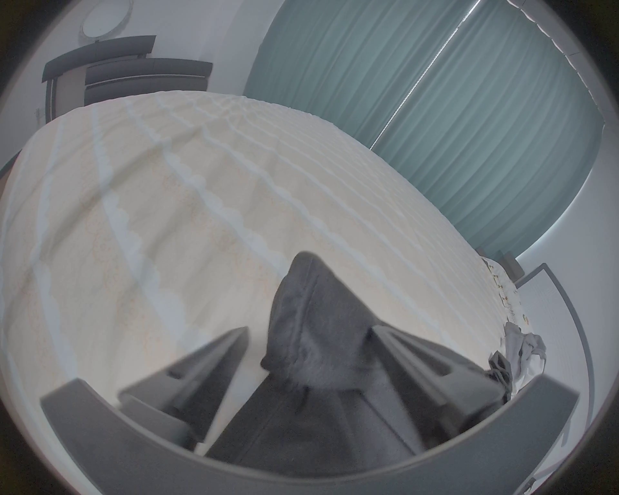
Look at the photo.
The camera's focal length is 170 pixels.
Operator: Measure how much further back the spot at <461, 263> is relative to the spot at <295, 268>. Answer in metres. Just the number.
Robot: 0.299
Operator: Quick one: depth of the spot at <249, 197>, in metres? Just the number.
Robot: 0.158
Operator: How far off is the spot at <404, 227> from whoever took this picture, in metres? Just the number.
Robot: 0.315
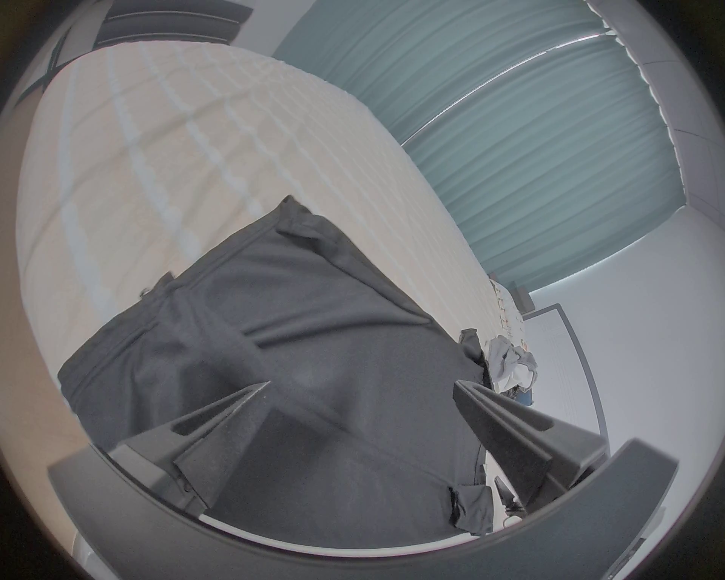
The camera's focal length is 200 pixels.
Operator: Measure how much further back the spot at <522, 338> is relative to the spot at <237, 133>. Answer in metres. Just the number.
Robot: 0.722
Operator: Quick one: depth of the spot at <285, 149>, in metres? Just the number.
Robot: 0.237
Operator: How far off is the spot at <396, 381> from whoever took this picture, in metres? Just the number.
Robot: 0.216
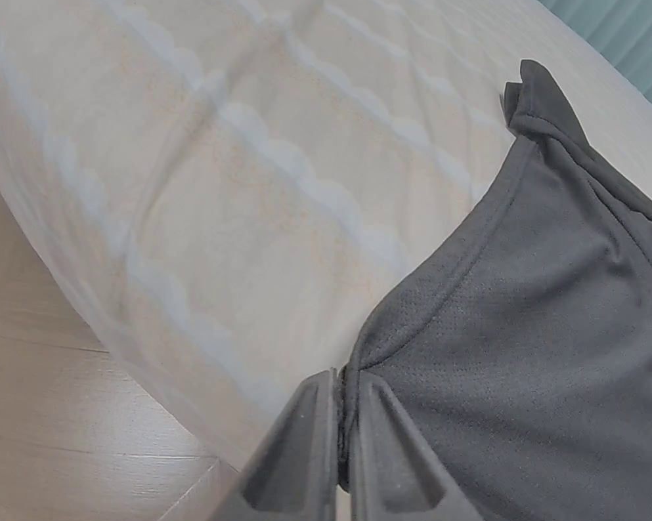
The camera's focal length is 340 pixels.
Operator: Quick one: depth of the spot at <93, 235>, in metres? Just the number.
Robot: 0.130
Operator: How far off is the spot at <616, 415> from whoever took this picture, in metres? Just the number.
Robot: 0.133
